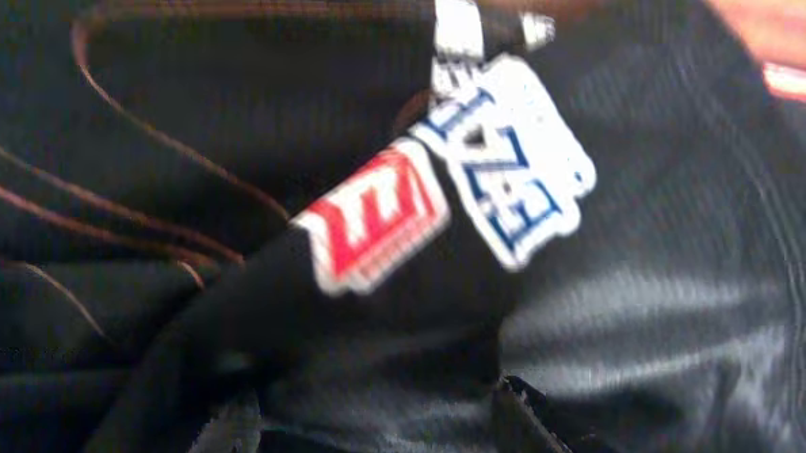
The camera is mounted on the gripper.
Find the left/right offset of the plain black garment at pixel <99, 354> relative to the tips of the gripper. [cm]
left 5.4cm
